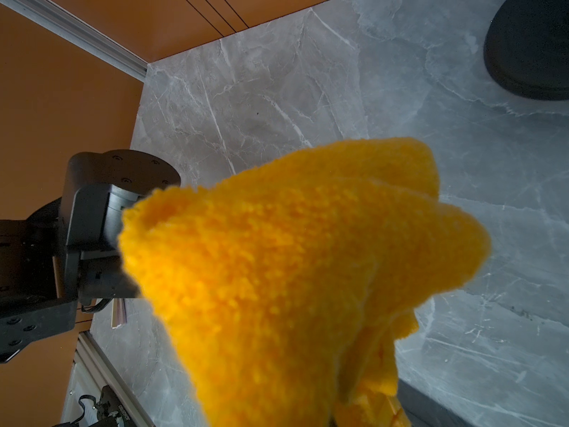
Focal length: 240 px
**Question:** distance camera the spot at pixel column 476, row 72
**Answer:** Roughly 9.4 in.

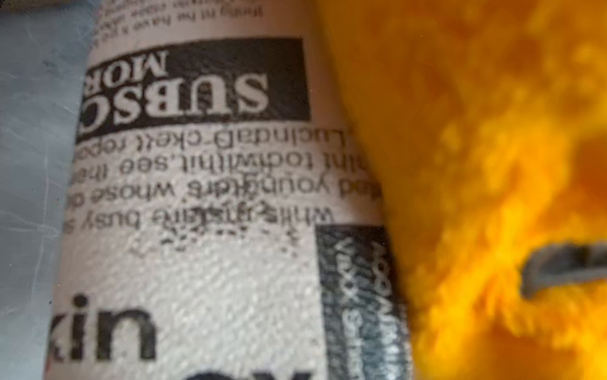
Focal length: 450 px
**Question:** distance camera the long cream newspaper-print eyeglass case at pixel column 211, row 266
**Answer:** Roughly 2.5 in.

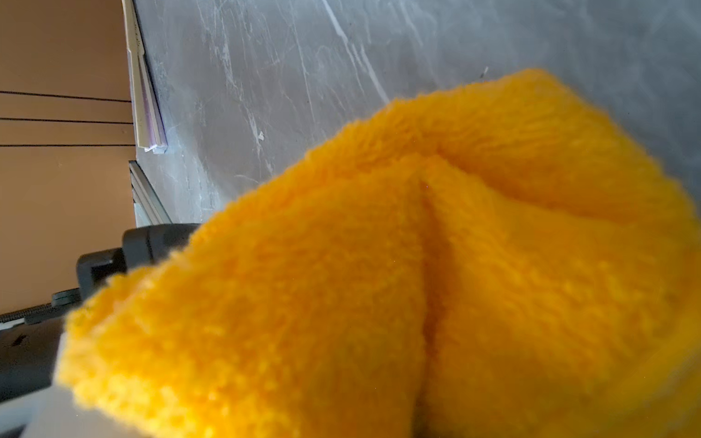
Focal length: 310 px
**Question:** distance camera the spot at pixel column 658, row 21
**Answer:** Roughly 2.8 in.

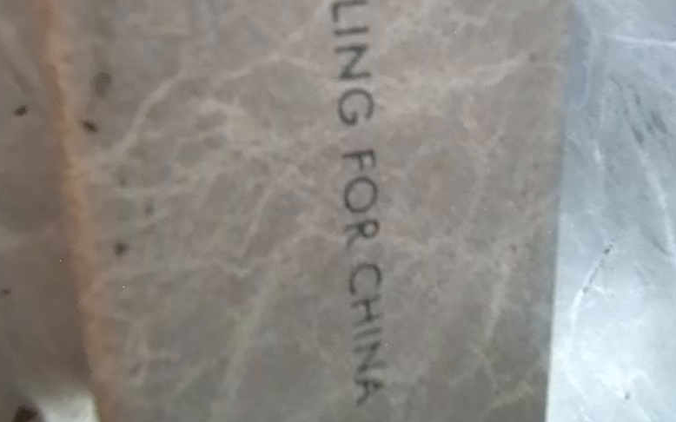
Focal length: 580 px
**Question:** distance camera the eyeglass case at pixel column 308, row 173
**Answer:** Roughly 2.8 in.

